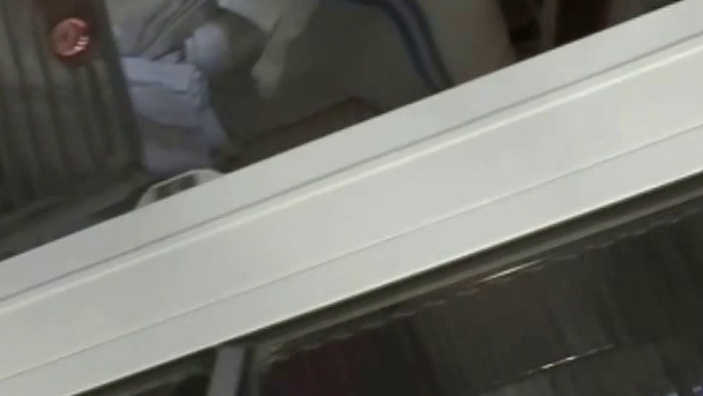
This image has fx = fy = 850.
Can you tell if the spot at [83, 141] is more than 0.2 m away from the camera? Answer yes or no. yes
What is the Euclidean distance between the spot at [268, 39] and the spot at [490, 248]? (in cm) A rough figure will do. It comes to 27 cm.
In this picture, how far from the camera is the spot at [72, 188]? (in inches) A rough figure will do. Depth: 12 in.
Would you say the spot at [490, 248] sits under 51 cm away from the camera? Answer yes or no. yes
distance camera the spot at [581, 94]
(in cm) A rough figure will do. Maybe 30 cm.
